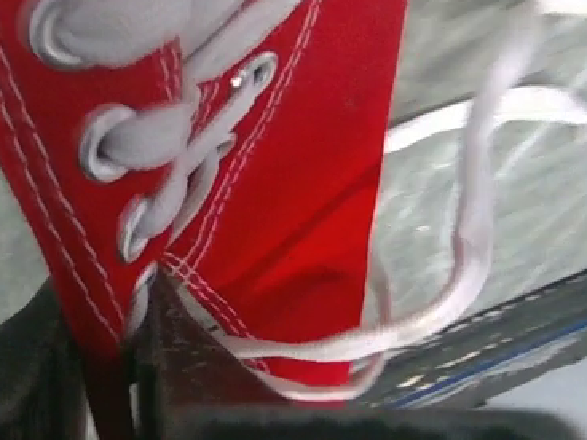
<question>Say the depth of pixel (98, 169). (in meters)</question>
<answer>0.081 m</answer>
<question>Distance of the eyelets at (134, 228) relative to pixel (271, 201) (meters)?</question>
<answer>0.049 m</answer>
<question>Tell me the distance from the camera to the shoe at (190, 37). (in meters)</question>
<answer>0.086 m</answer>
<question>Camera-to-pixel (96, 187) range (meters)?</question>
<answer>0.083 m</answer>
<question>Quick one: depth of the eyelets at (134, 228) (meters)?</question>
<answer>0.091 m</answer>
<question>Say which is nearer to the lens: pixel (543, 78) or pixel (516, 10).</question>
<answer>pixel (516, 10)</answer>
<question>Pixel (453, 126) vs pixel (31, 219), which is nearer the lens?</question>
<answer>pixel (31, 219)</answer>
